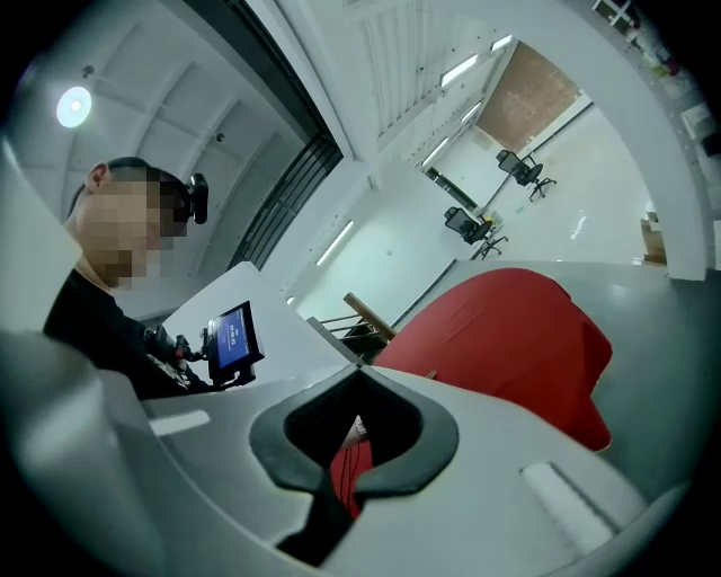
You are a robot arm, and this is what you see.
Operator: If you measured from the camera, would the spot at (x=475, y=254) or the spot at (x=341, y=200) be closer?
Robot: The spot at (x=341, y=200)
Operator: Which one is closer to the lens, the table @ (x=507, y=327) or the spot at (x=429, y=136), in this image?
Robot: The table @ (x=507, y=327)
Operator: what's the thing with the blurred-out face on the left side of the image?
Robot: a person in a black shirt
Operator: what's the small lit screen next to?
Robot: The small screen is next to the person in the black shirt.
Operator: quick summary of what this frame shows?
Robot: A fisheye wrist-camera view of a white industrial-style room, with a black-and-white gripper up front, a red-covered surface beyond it, a person at the left and two office chairs in the back.
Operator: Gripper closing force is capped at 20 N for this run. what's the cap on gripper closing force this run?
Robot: The gripper closing force is capped at 20 N.
